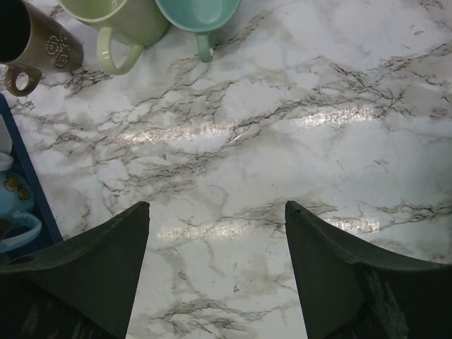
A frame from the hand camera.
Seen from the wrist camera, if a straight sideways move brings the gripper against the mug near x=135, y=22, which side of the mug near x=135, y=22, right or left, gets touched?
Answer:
right
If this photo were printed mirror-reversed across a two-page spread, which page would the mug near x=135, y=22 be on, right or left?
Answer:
right
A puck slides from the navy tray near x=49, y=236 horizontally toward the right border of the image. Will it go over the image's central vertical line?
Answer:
yes
